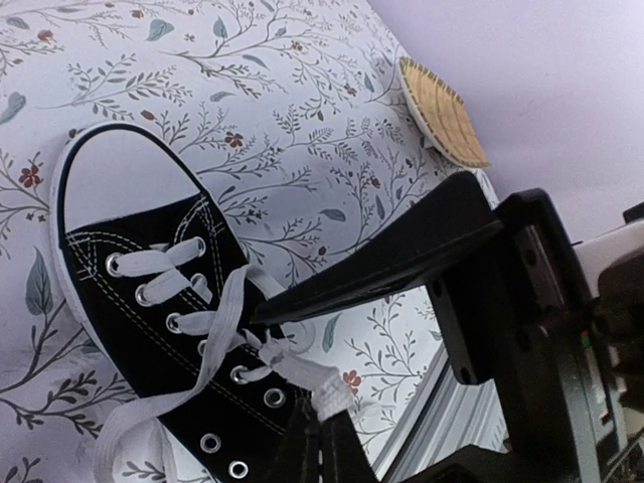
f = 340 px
Q: Which sits closer to the camera, the surface at (371, 456) or the surface at (320, 112), in this frame?
A: the surface at (371, 456)
Q: What's the as-the-crow-flies distance from the surface at (122, 307) to the surface at (147, 103)?
A: approx. 139 millimetres
Q: How much further from the camera does the surface at (383, 184) appear to be than the surface at (122, 307)?
A: approx. 206 millimetres
